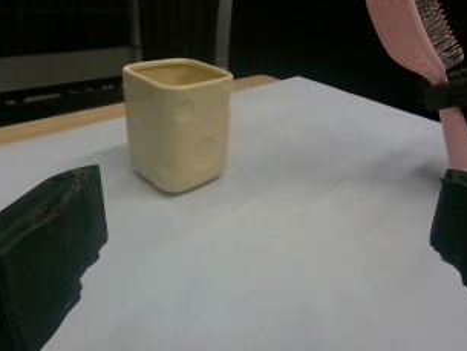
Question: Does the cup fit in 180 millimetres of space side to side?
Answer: yes

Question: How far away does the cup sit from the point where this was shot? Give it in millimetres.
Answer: 279

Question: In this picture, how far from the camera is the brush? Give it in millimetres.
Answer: 279

